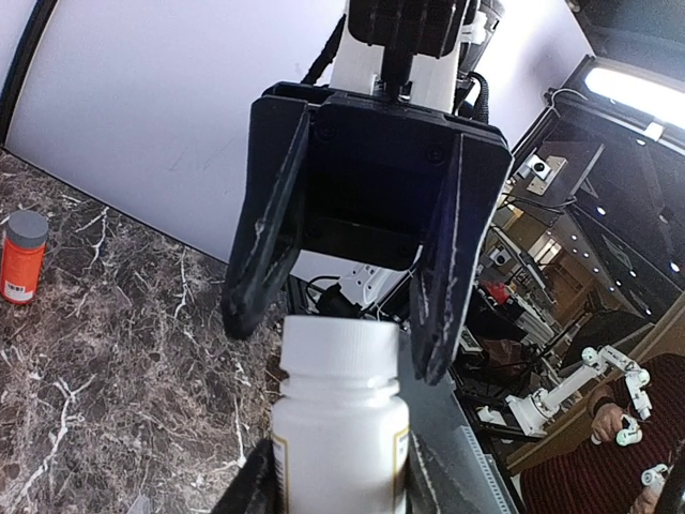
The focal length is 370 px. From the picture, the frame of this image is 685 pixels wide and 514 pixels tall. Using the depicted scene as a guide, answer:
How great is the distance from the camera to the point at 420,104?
133mm

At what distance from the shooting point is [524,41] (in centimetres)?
63.6

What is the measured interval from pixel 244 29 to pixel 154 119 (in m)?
0.236

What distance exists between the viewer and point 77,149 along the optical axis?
591 millimetres

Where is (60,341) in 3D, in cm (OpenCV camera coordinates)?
(-32.9, 9.9, 35.0)

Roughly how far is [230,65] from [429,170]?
23.59 inches

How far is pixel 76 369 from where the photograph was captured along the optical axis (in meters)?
0.341

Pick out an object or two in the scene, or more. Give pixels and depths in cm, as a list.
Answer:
- white pill bottle (338, 428): 7.1 cm
- grey cap (27, 226): 30.6 cm

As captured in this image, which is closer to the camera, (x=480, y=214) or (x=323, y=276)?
(x=480, y=214)

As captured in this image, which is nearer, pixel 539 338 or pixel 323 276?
pixel 323 276

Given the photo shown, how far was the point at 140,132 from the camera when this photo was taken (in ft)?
2.004

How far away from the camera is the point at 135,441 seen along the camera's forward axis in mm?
328

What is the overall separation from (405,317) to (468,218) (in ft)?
2.930

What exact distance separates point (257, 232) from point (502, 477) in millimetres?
913

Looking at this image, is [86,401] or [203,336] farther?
[203,336]

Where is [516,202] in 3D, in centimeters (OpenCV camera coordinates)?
(45.2, -13.8, 82.7)

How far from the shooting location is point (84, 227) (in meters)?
0.514

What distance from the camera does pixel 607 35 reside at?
75.56 inches
